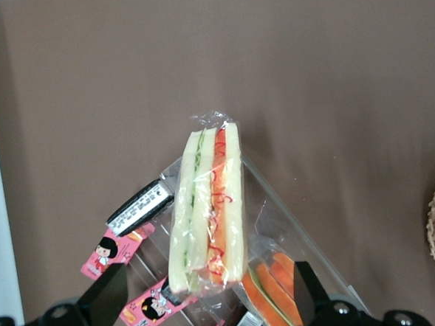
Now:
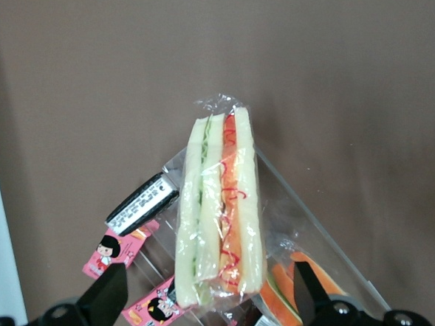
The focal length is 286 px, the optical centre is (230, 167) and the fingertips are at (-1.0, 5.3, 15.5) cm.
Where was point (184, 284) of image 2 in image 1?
[176, 273]
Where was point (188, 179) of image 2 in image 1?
[183, 185]
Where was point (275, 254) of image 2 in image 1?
[260, 256]
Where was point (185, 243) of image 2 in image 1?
[178, 239]
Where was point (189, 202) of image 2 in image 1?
[182, 204]
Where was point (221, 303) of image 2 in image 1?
[207, 290]
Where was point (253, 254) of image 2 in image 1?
[236, 249]
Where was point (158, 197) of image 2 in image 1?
[155, 201]
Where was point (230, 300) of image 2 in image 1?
[215, 287]
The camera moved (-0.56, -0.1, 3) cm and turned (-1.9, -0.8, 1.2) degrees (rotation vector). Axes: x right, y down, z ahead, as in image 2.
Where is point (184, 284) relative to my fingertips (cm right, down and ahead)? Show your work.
Same point in image 1: (176, 273)
Lens distortion: small
Without the rotation = (176, 273) rotated by (1.9, 0.8, -1.2) degrees = (183, 263)
Disparity in y = 263 - 284 = -21 px
Pixels from centre = 263 - 167 = 96 px
Depth = (focal length × move down - pixels from centre × move ahead) / disparity = (286 × (-0.1) - 96 × 3) / (-21) = (-28.6 - 288) / (-21) = -316.6 / (-21) = 15.1 cm
Right of the camera = (x - centre x) × depth / focal length = (184 - 230) × 15.1 / 286 = -2.4 cm
Down from the camera = (y - centre y) × depth / focal length = (284 - 167) × 15.1 / 286 = 6.2 cm
Offset = (right, down, depth) - fingertips = (-2.4, 6.2, 15.1) - (-1.0, 5.3, 15.5) = (-1.4, 0.9, -0.4) cm
Between the fingers? yes
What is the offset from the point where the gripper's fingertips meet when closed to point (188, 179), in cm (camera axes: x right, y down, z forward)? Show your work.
Same point in image 1: (183, 185)
Lens distortion: small
Without the rotation = (183, 185) rotated by (1.9, 0.8, -1.2) degrees = (187, 176)
Disparity in y = 176 - 179 = -3 px, too small to triangulate
Depth ≈ 19.4 cm
Right of the camera = (x - centre x) × depth / focal length = (188 - 230) × 19.4 / 286 = -2.8 cm
Down from the camera = (y - centre y) × depth / focal length = (179 - 167) × 19.4 / 286 = 0.8 cm
Offset = (right, down, depth) - fingertips = (-2.8, 0.8, 19.4) - (-1.0, 5.3, 15.5) = (-1.8, -4.5, 3.9) cm
Between the fingers? no
